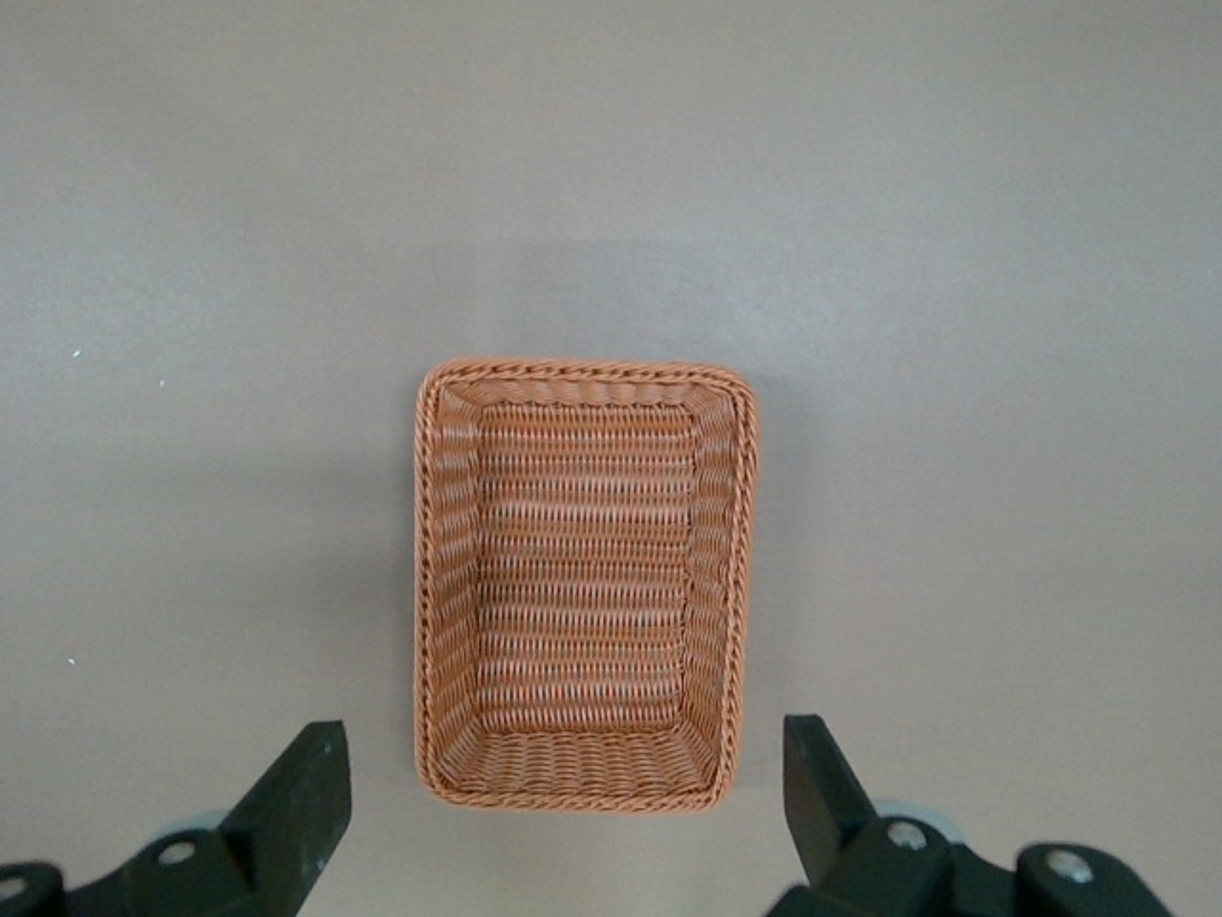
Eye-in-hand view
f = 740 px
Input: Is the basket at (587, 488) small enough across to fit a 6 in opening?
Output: no
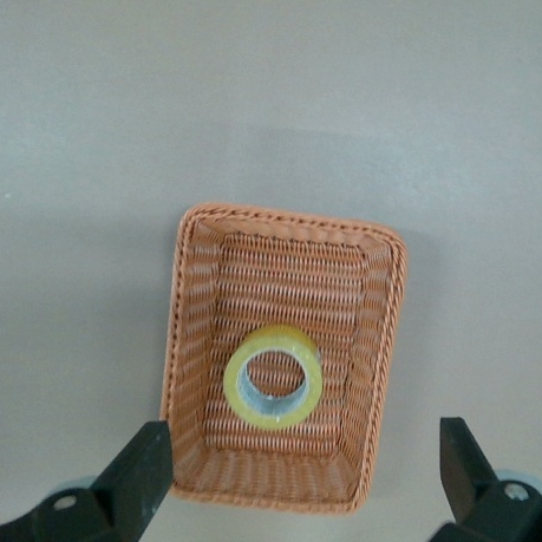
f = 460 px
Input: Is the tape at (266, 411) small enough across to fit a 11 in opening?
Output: yes
